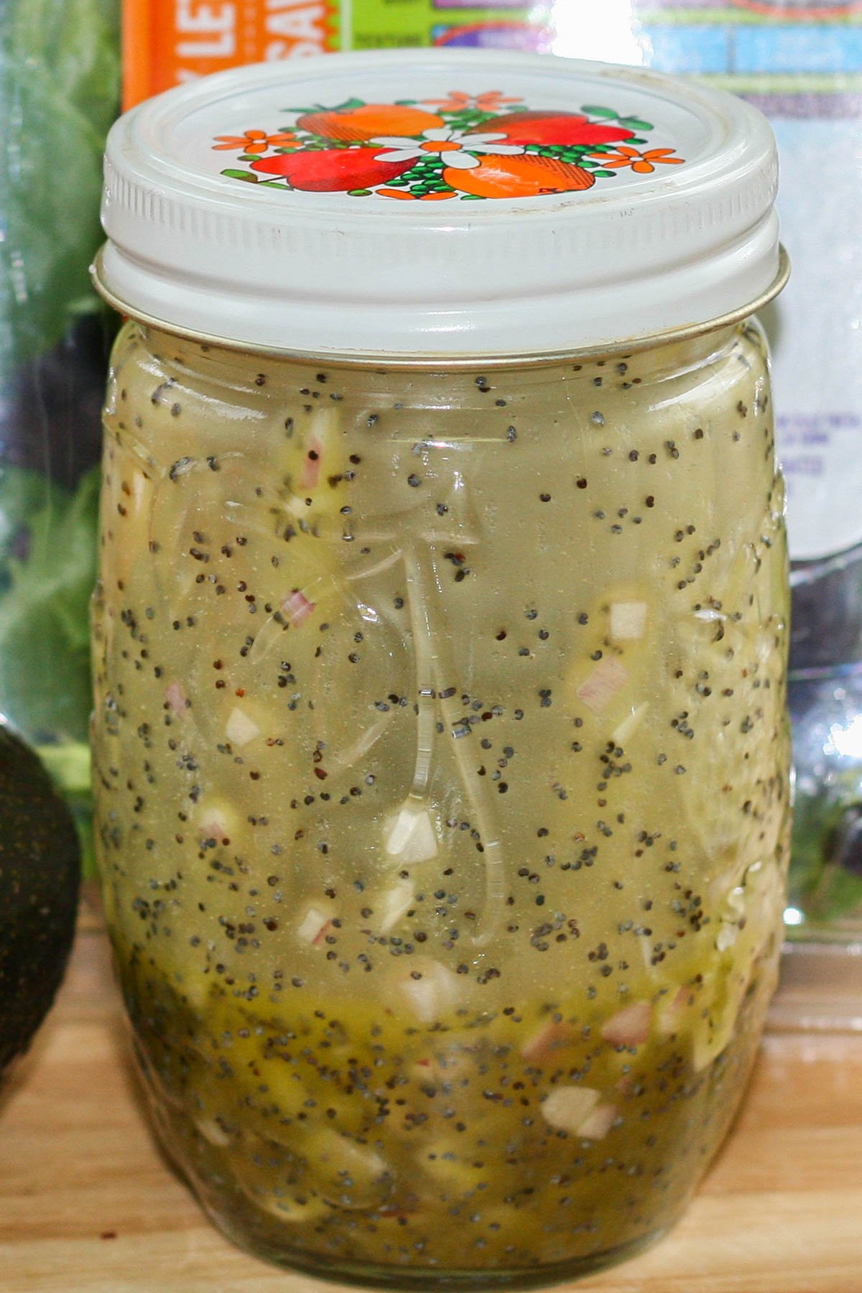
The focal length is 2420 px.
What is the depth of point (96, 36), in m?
0.32
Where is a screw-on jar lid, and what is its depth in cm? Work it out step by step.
Position in the image: (438, 205)
Edge pixels: (108, 210), (769, 205)
Span in the image = √((769 - 108)² + (210 - 205)²) = 661 px
True span ≈ 6.8 cm
Distance from the camera = focal length × true span / span in the image = 2420 × 6.8 / 661 = 24.9 cm
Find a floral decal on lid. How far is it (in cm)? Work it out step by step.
Position in the image: (446, 149)
Edge pixels: (218, 149), (671, 149)
Span in the image = 671 - 218 = 453 px
True span ≈ 5.0 cm
Distance from the camera = focal length × true span / span in the image = 2420 × 5.0 / 453 = 26.7 cm
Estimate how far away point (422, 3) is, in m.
0.32
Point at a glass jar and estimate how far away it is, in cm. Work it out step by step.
Position in the image: (437, 751)
Edge pixels: (419, 54), (464, 1286)
Span in the image = √((464 - 419)² + (1286 - 54)²) = 1233 px
True span ≈ 13.3 cm
Distance from the camera = focal length × true span / span in the image = 2420 × 13.3 / 1233 = 26.1 cm
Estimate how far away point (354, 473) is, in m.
0.25
